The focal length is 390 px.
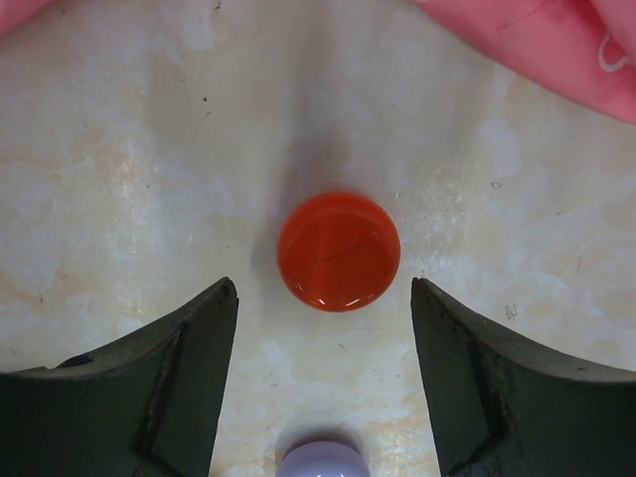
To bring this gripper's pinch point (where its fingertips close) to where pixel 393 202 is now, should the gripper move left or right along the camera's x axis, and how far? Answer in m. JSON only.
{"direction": "right", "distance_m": 0.028}

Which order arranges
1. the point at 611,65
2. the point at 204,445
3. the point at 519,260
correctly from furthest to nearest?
the point at 519,260 → the point at 611,65 → the point at 204,445

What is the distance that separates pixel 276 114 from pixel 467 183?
0.274ft

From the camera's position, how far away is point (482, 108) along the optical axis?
154 mm

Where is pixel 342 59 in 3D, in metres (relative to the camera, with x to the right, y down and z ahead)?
(0.007, -0.068, 0.146)

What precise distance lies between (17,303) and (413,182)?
0.588ft

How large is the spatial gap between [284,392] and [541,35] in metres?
0.182

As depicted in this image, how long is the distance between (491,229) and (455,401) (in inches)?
3.70

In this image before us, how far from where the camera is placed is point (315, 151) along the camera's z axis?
0.155 m

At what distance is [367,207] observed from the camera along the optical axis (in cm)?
14.6

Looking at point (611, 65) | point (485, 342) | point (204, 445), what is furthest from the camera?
point (611, 65)

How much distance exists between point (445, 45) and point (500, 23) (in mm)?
21

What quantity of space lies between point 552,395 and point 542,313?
14.6 centimetres

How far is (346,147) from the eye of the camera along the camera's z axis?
0.156 metres

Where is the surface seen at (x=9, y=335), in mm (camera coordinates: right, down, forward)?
(-141, 43, 172)

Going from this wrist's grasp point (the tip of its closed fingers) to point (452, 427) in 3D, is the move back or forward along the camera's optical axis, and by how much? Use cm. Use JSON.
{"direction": "back", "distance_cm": 4.9}

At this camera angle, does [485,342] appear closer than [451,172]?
Yes

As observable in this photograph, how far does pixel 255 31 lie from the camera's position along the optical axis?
0.141m

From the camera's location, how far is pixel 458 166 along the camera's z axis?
0.160m

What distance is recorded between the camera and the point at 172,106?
0.484 feet

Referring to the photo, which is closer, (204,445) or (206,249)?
(204,445)

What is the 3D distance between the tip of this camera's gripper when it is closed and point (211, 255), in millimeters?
53

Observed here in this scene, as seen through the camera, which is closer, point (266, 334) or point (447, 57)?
point (447, 57)

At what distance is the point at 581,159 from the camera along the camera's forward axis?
0.162m

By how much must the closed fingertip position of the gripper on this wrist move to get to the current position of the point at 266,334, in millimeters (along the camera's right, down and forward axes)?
(-27, 25, 30)

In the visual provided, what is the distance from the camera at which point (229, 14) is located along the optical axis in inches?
5.48

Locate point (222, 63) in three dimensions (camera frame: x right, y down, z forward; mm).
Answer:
(-38, -66, 144)
